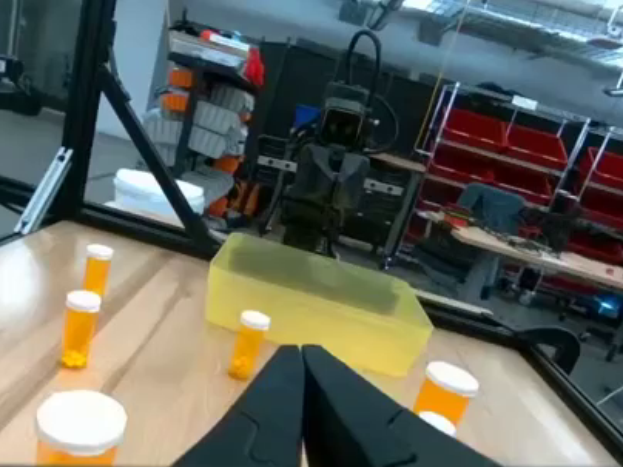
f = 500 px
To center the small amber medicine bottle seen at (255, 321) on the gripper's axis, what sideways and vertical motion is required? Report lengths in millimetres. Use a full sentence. The sideways and vertical offset from the gripper's axis to the small amber medicine bottle seen at (255, 321) is 7 mm to the left and 139 mm down.
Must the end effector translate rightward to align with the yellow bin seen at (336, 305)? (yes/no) Yes.
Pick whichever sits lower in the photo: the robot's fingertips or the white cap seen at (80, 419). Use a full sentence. In the photo, the white cap seen at (80, 419) appears lower than the robot's fingertips.
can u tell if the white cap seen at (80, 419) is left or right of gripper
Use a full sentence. In the photo, the white cap seen at (80, 419) is found to the left of the gripper.
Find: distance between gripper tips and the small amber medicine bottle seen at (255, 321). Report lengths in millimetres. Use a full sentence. The small amber medicine bottle seen at (255, 321) lies roughly 338 mm from the fingertips.
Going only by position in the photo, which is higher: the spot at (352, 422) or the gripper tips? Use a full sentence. The gripper tips are higher in the photo.
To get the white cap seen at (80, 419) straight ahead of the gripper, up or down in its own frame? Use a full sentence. To aim directly at the white cap seen at (80, 419), the end effector must shift, in its own frame, down.
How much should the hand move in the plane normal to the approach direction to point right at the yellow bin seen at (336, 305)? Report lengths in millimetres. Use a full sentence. The in-plane displacement from the gripper axis to the yellow bin seen at (336, 305) amounts to 81 mm to the right and 160 mm down.
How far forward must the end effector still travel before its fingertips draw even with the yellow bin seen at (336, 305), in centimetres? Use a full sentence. The approach depth from the fingertips to the yellow bin seen at (336, 305) is about 39.0 cm.
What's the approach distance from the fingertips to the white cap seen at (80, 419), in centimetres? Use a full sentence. Projected onto the approach axis, the distance from the fingertips to the white cap seen at (80, 419) comes to 11.8 cm.
